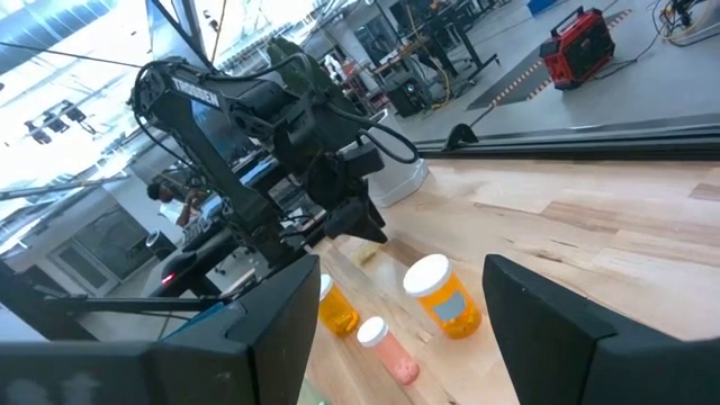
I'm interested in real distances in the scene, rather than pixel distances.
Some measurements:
Operator: Distance from pixel (162, 249) to pixel (501, 21)?
Robot: 541 cm
Operator: Distance from pixel (125, 198) to pixel (194, 160)?
Robot: 434 cm
Operator: Distance from pixel (249, 375) to pixel (338, 360)?
Robot: 37 cm
Operator: How far away from the viewer does pixel (194, 160) sit?
Robot: 65 cm
Operator: Check which of pixel (338, 360) and pixel (501, 21) is farther from the camera.
Robot: pixel (501, 21)
Operator: Depth-wise, pixel (368, 64) or pixel (125, 198): which comes first?
Robot: pixel (125, 198)
